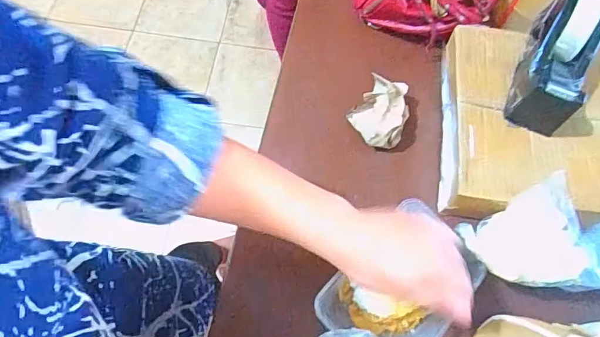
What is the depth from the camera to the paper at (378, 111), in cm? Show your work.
Edge pixels: (390, 81), (367, 145)
True size across the view ≈ 8.9 cm
Size in the image = sqrt((390 - 367)^2 + (145 - 81)^2) = 68 px
Focal length ≈ 420 px
Distance = focal length * true size / size in the image = 420 * 8.9 / 68 = 55.0 cm
